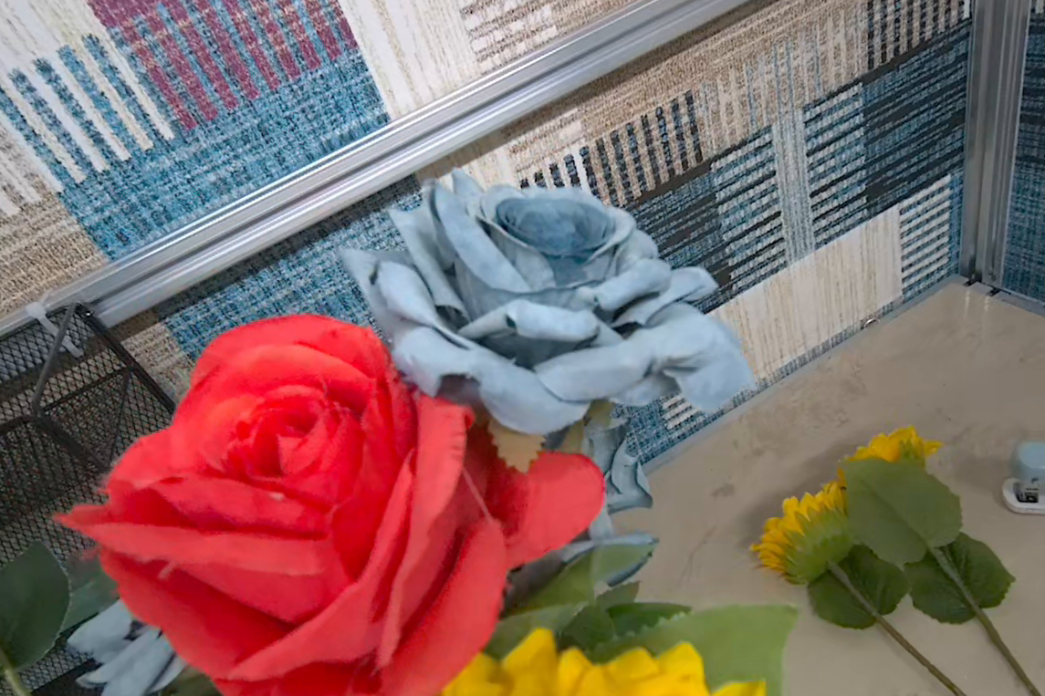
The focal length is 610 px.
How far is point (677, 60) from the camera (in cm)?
51.5
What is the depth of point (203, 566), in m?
0.095
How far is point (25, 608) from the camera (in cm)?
21.4
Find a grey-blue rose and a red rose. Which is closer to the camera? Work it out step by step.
Grey-blue rose: at (528, 302), depth ≈ 11.9 cm
Red rose: at (316, 526), depth ≈ 9.7 cm
Comparison: 9.7 < 11.9
Answer: red rose
